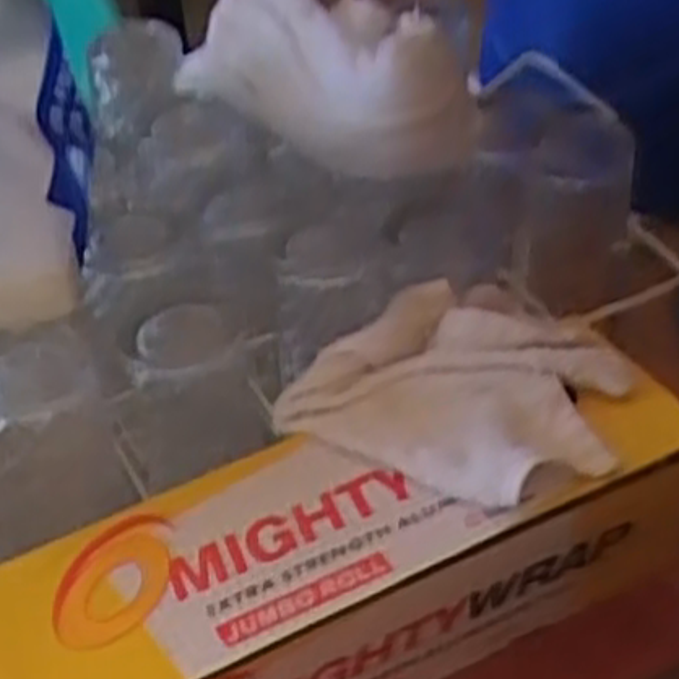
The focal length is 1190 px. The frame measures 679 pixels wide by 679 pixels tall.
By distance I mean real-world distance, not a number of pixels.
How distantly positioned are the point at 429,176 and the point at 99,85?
224 millimetres

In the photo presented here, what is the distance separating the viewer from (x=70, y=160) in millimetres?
589

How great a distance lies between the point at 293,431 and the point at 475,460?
0.095 meters

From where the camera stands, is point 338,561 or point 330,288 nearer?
point 338,561

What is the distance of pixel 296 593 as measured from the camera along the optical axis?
1.720 feet

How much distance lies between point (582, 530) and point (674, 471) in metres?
0.054

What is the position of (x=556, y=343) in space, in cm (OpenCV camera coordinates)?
(10.7, 0.3, 60.6)

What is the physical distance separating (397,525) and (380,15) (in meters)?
0.290

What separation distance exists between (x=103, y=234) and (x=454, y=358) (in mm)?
202

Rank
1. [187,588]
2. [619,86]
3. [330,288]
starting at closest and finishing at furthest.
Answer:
[187,588] < [330,288] < [619,86]

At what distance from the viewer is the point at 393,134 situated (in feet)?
1.979

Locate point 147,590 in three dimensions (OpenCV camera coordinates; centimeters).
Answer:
(-8.8, 11.4, 52.9)

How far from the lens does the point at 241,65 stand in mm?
692

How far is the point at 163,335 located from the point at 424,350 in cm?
13.3

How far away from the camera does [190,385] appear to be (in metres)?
0.604

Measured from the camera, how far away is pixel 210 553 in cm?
54.8

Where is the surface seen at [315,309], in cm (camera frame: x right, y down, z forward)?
(-1.2, -1.4, 60.8)

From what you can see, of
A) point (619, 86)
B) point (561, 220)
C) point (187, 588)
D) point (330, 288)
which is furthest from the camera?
point (619, 86)

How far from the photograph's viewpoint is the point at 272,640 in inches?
19.98

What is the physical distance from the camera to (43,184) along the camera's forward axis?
54.7 cm

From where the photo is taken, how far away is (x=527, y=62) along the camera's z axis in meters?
0.832

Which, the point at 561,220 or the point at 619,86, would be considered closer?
the point at 561,220
